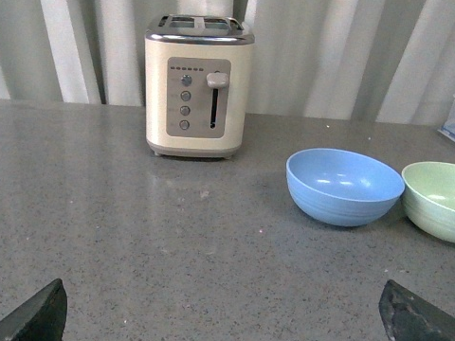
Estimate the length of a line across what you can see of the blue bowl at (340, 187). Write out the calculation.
Actual span ≈ 13.2 cm
Edges: (288, 187), (404, 187)
Span in the image = 404 − 288 = 116 px
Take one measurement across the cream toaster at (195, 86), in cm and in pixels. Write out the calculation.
Actual span ≈ 14.2 cm
Edges: (146, 86), (247, 86)
Span in the image = 247 − 146 = 101 px
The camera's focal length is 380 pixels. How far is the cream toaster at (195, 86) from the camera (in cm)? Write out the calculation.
Distance from the camera = focal length × actual span / span in the image = 380 × 14.2 / 101 = 53.4 cm
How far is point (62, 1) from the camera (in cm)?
68.7
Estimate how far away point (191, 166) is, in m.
0.57
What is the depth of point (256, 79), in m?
0.74
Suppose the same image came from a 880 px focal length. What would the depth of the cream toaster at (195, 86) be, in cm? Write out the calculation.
Distance from the camera = focal length × actual span / span in the image = 880 × 14.2 / 101 = 123.7 cm
